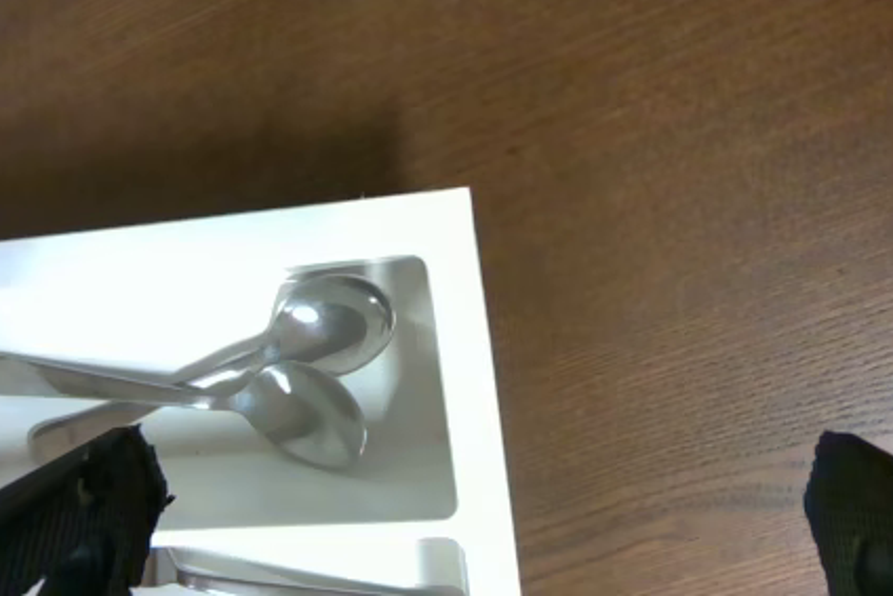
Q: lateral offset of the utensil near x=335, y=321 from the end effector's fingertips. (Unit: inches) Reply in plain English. The lateral move that lines the hand up with the utensil near x=335, y=321 is 2.2 in left.
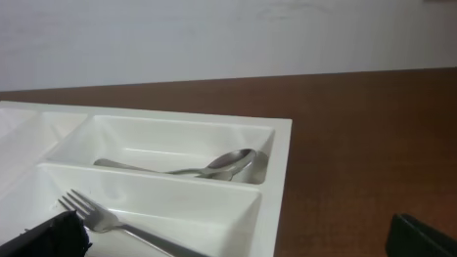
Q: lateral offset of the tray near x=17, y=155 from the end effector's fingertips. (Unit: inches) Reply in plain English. The lateral move that lines the hand up with the tray near x=17, y=155 is 10.8 in left.
